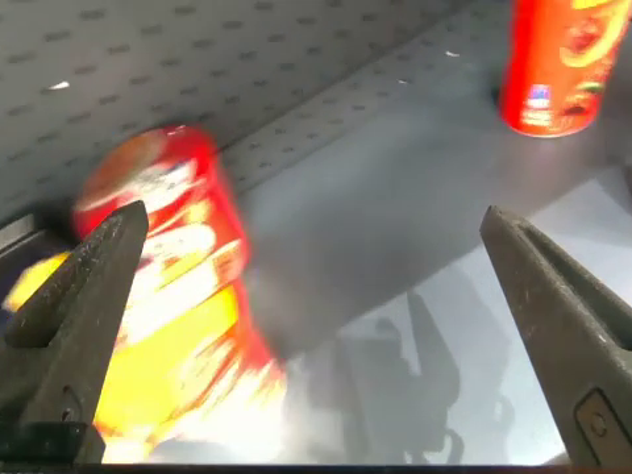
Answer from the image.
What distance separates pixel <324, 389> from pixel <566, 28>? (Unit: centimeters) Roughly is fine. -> Looks like 27 centimeters.
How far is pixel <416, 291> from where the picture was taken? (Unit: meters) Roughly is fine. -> Maybe 0.30 meters.
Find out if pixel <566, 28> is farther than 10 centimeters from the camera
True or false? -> true
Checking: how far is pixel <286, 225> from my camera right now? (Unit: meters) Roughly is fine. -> Pixel <286, 225> sits about 0.36 meters away.
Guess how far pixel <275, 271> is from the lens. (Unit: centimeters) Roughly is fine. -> That's 34 centimeters.
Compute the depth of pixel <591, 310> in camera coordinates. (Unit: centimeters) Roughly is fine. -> Somewhere near 8 centimeters.
